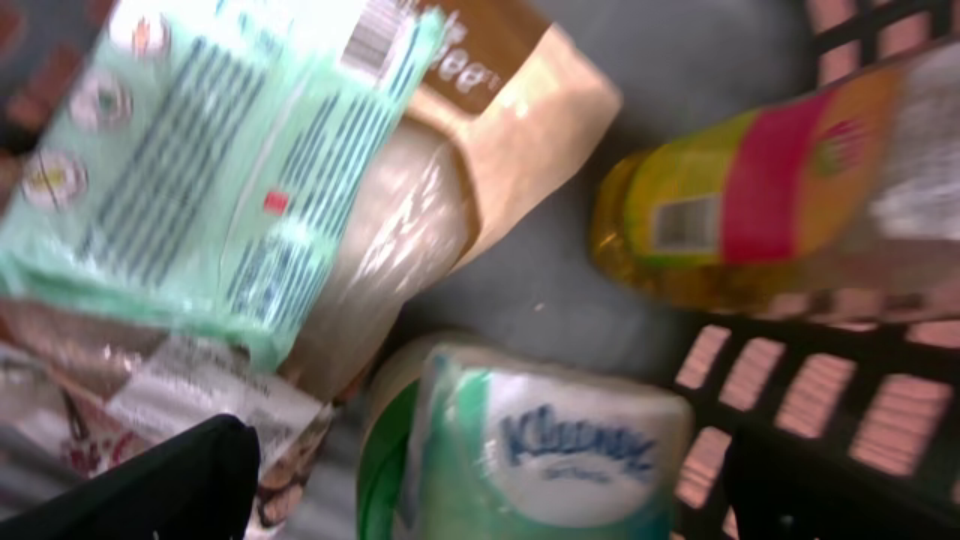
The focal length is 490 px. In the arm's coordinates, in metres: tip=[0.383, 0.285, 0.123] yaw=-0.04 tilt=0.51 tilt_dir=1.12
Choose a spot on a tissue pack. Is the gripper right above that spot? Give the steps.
Tissue pack: pixel (542, 441)
Going straight down, the gripper lands at: (476, 443)
Gap right in the picture ≈ 0.008 m
Gap up in the picture ≈ 0.005 m
Picture right, in the arm's axes = (cos(yaw), sin(yaw)) = (cos(-0.04), sin(-0.04)) = (0.999, -0.040)
Picture up, in the arm's axes = (-sin(yaw), cos(yaw)) = (0.040, 0.999)
Move = gap right × picture right + gap up × picture up = 0.008 × (0.999, -0.040) + 0.005 × (0.040, 0.999) = (0.008, 0.005) m
Target = tip + move = (0.383, 0.285) + (0.008, 0.005) = (0.391, 0.290) m
Distance to move = √(0.008² + 0.005²) = 0.009 m
Lined up (within 0.02 m)? 0.009 < 0.02, so yes
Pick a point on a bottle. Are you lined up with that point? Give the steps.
Bottle: pixel (780, 179)
Going straight down, the gripper lands at: (476, 443)
Gap right in the picture ≈ 0.073 m
Gap up in the picture ≈ 0.056 m
Picture right, in the arm's axes = (cos(yaw), sin(yaw)) = (cos(-0.04), sin(-0.04)) = (0.999, -0.040)
Picture up, in the arm's axes = (-sin(yaw), cos(yaw)) = (0.040, 0.999)
Move = gap right × picture right + gap up × picture up = 0.073 × (0.999, -0.040) + 0.056 × (0.040, 0.999) = (0.075, 0.053) m
Target = tip + move = (0.383, 0.285) + (0.075, 0.053) = (0.458, 0.338) m
Distance to move = √(0.075² + 0.053²) = 0.092 m
Lined up (within 0.02 m)? 0.092 ≥ 0.02, so no
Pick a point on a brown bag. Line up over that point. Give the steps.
Brown bag: pixel (516, 111)
Going straight down, the gripper lands at: (476, 443)
Gap right in the picture ≈ 0.030 m
Gap up in the picture ≈ 0.092 m
Picture right, in the arm's axes = (cos(yaw), sin(yaw)) = (cos(-0.04), sin(-0.04)) = (0.999, -0.040)
Picture up, in the arm's axes = (-sin(yaw), cos(yaw)) = (0.040, 0.999)
Move = gap right × picture right + gap up × picture up = 0.030 × (0.999, -0.040) + 0.092 × (0.040, 0.999) = (0.034, 0.091) m
Target = tip + move = (0.383, 0.285) + (0.034, 0.091) = (0.417, 0.376) m
Distance to move = √(0.034² + 0.091²) = 0.097 m
Lined up before moving (within 0.02 m)? 0.097 ≥ 0.02, so no
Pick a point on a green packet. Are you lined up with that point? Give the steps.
Green packet: pixel (210, 165)
Going straight down, the gripper lands at: (476, 443)
Gap right in the picture ≈ -0.060 m
Gap up in the picture ≈ 0.059 m
Picture right, in the arm's axes = (cos(yaw), sin(yaw)) = (cos(-0.04), sin(-0.04)) = (0.999, -0.040)
Picture up, in the arm's axes = (-sin(yaw), cos(yaw)) = (0.040, 0.999)
Move = gap right × picture right + gap up × picture up = -0.060 × (0.999, -0.040) + 0.059 × (0.040, 0.999) = (-0.058, 0.061) m
Target = tip + move = (0.383, 0.285) + (-0.058, 0.061) = (0.325, 0.346) m
Distance to move = √((-0.058)² + 0.061²) = 0.084 m
Lined up (within 0.02 m)? 0.084 ≥ 0.02, so no
